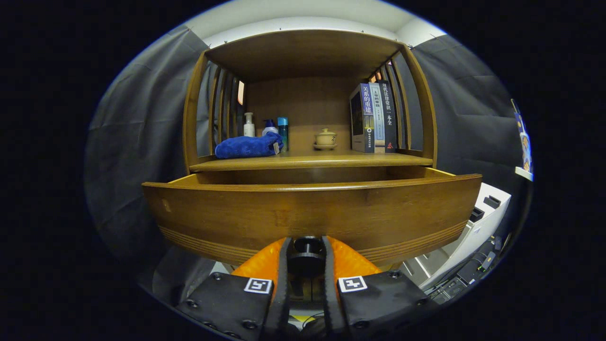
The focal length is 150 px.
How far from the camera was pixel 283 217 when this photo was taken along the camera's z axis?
0.472 feet

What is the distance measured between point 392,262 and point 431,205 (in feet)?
0.322

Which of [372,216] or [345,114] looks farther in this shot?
[345,114]

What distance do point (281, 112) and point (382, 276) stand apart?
67.2cm

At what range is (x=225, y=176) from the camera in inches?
14.28

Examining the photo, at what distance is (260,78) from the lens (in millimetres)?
528

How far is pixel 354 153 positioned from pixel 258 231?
0.339 m

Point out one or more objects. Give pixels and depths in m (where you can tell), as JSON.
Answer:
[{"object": "soft blue cloth", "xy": [248, 146], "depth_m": 0.389}, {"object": "bench", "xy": [307, 160], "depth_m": 0.283}, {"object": "lidded cup", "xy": [325, 138], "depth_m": 0.521}, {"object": "tall wooden drawer", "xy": [312, 213], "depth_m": 0.142}, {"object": "dark round knob", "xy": [307, 251]}]

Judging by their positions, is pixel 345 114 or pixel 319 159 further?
pixel 345 114

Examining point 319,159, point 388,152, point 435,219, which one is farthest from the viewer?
point 388,152

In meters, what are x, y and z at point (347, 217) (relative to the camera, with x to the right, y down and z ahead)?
(0.039, 0.046, 0.143)

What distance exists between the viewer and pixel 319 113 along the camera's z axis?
58.9 cm

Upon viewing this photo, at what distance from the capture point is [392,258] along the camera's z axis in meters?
0.151

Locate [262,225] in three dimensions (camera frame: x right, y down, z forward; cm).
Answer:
(-4.6, 5.7, 14.7)

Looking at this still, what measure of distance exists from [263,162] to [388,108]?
0.401 metres

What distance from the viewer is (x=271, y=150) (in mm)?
417

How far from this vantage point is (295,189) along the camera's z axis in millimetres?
138

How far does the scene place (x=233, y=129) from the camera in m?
0.514
